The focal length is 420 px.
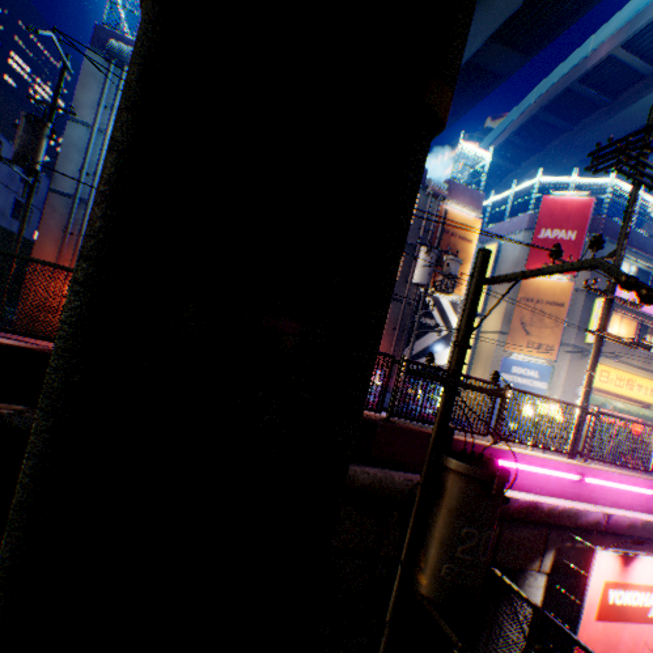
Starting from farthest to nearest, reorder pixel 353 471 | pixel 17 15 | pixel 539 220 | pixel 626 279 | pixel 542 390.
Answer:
pixel 17 15 → pixel 539 220 → pixel 542 390 → pixel 353 471 → pixel 626 279

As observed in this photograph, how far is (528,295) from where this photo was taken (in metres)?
23.0

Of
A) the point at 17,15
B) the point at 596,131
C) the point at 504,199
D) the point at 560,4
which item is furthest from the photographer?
the point at 17,15

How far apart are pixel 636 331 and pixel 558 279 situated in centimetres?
578

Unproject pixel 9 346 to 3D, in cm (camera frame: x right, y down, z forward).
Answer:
(-431, 31, 593)

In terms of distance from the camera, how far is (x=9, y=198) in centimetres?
3528

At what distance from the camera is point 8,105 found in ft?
240

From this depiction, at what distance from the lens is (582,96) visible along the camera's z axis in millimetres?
30335

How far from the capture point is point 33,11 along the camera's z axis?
74.5 m

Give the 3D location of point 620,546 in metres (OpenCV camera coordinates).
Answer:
(6.38, 4.77, 8.42)

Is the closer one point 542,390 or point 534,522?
point 534,522

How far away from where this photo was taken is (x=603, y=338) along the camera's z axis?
404 inches

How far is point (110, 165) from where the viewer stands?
393 centimetres

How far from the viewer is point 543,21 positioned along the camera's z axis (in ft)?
90.7

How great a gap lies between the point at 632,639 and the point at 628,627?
30 centimetres

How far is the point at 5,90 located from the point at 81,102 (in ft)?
244

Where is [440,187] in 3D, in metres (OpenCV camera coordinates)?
(5.99, -7.07, 22.07)

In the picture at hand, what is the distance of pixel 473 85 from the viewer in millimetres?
34817

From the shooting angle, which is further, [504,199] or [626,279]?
[504,199]

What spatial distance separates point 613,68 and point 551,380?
21.7 meters

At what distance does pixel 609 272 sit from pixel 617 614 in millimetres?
7739

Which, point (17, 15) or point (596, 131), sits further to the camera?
point (17, 15)

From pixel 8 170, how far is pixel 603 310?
40936 millimetres
